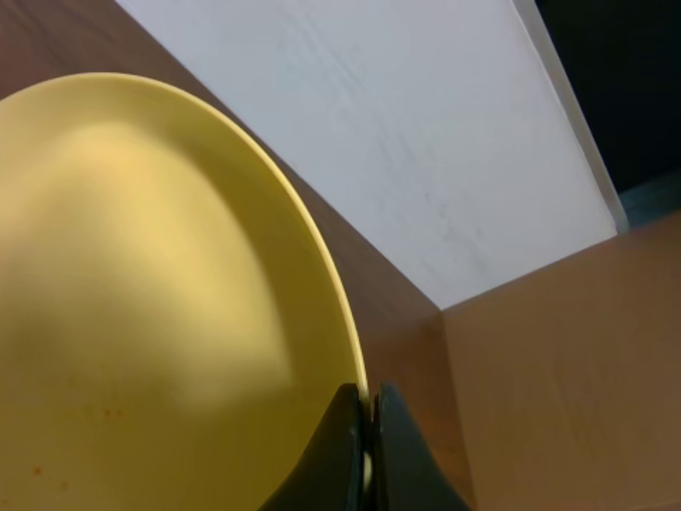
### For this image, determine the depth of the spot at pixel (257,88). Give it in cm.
Approximately 59.5 centimeters

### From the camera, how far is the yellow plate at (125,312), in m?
Approximately 0.134 meters

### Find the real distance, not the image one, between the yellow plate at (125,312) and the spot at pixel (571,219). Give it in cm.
Approximately 77.2 centimeters

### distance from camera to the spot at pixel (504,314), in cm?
Approximately 82.5 centimeters

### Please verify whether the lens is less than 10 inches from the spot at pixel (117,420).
Yes

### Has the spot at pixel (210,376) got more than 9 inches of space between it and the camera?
No

